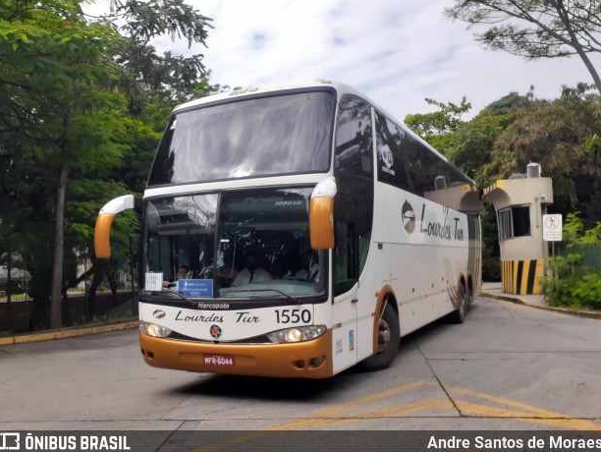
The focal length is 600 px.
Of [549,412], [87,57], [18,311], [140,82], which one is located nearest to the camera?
[549,412]

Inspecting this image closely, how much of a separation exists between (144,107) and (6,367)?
12.1 meters

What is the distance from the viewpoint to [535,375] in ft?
25.9

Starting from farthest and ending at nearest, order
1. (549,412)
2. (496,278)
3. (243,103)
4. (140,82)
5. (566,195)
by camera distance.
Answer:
(496,278) > (566,195) > (140,82) > (243,103) > (549,412)

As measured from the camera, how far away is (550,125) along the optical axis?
2739 centimetres

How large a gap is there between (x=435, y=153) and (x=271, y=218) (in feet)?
23.0

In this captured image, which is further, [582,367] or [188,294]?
[582,367]

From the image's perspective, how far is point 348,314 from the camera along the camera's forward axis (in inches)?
279

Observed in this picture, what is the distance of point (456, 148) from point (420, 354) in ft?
82.3

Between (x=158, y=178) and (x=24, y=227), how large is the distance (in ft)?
30.7

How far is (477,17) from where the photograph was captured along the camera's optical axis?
70.4ft

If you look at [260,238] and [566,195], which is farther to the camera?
[566,195]

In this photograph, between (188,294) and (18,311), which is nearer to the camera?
(188,294)

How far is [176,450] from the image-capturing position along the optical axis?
5153mm

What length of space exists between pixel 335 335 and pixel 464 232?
952 centimetres

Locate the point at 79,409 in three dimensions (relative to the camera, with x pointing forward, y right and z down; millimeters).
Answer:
(6860, -2522, 2086)

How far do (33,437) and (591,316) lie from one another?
13.9 metres

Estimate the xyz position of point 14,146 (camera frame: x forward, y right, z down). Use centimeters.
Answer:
(1510, -719, -198)

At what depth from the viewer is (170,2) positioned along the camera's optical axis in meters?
24.4

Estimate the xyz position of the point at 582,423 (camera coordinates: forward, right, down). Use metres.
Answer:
(5.74, 2.67, 1.87)

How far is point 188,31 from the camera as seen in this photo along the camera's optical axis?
2496 cm

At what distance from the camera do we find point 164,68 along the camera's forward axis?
24606mm

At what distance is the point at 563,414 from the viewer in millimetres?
6105
